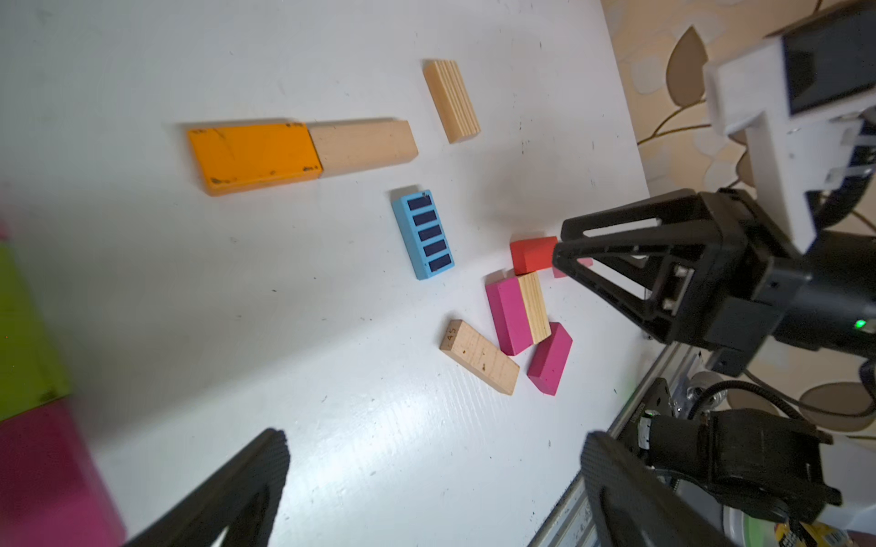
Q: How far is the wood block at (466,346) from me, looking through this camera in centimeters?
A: around 22.7 cm
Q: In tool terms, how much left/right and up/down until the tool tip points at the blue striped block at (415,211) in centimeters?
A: 1.5 cm left, 2.6 cm up
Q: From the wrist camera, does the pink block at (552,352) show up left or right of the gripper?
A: right
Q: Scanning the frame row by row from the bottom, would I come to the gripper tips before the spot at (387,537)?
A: no
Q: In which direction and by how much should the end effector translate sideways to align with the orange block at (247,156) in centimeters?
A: 9.8 cm left
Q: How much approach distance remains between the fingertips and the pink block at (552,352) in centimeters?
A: around 16.1 cm
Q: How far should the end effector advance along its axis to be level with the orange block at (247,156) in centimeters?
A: around 10.5 cm
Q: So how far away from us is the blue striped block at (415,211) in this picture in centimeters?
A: around 21.7 cm
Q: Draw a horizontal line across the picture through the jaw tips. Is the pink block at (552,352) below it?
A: no
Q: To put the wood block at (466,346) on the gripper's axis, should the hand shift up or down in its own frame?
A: down
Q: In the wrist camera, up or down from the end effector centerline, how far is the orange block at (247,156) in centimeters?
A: 6.7 cm up
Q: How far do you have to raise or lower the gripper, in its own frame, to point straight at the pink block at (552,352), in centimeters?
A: 10.4 cm down
